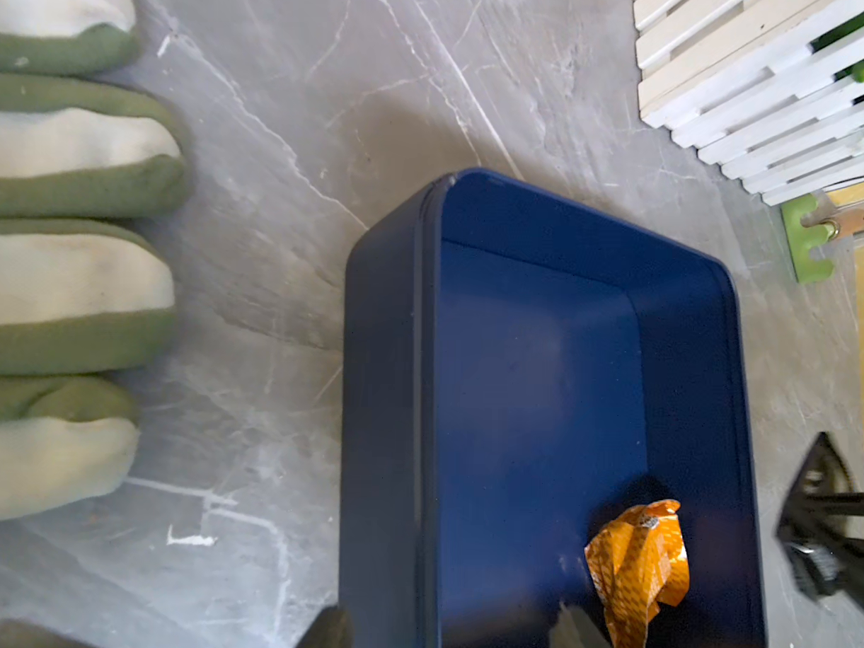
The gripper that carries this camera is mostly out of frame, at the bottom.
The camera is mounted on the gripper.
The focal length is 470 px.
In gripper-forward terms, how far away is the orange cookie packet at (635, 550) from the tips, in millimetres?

approx. 101 mm

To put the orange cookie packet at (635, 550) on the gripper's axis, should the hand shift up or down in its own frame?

down

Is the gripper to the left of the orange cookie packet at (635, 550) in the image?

yes

